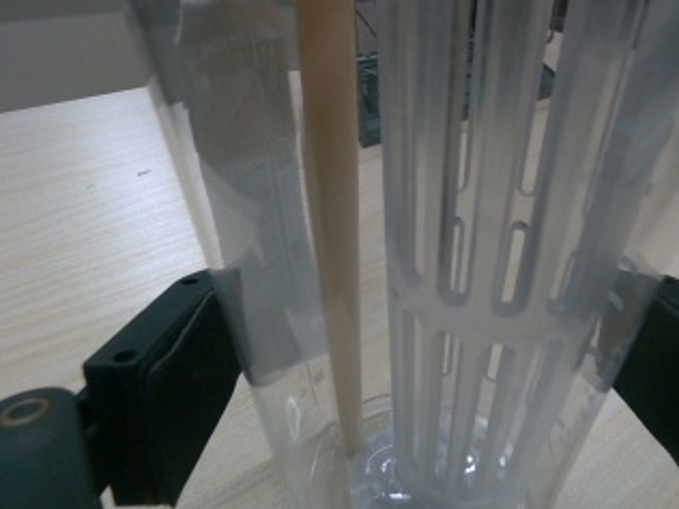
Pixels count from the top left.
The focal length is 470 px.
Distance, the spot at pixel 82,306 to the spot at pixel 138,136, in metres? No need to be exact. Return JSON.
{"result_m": 0.21}
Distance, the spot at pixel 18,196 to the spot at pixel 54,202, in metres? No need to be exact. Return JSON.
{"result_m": 0.03}
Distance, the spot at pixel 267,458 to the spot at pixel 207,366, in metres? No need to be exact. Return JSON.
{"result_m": 0.08}
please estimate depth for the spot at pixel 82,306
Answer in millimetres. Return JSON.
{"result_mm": 223}
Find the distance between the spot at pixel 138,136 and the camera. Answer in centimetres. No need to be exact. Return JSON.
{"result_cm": 39}
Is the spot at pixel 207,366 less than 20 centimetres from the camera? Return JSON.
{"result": true}
